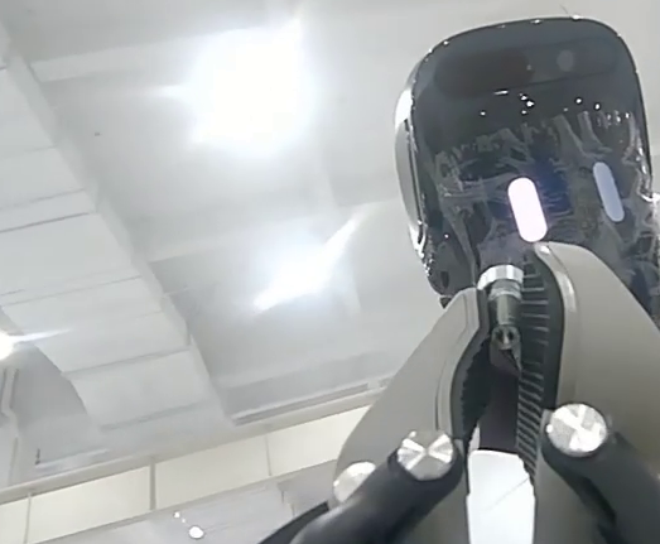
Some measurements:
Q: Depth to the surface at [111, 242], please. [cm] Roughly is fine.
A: ~422 cm
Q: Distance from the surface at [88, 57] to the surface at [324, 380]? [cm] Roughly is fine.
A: ~289 cm
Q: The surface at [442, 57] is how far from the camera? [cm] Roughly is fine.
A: ~34 cm
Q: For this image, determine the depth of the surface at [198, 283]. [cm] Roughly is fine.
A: ~450 cm
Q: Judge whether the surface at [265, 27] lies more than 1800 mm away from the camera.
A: yep
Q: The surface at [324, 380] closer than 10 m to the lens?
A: yep
